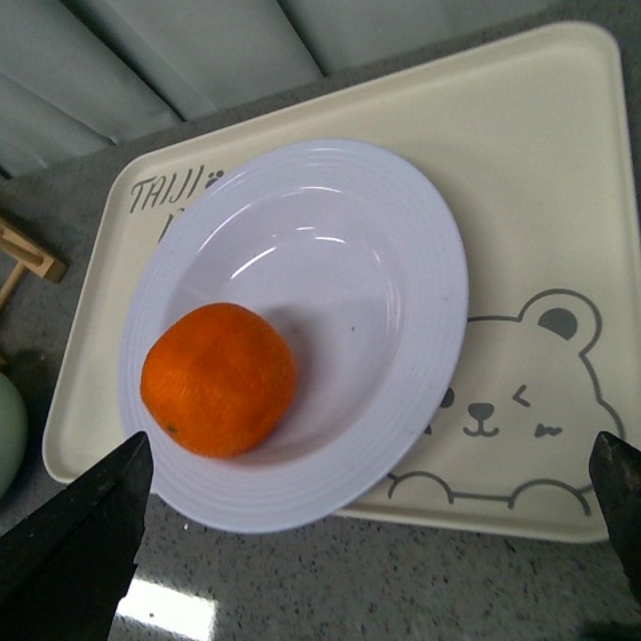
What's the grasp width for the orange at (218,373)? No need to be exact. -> approx. 3 in
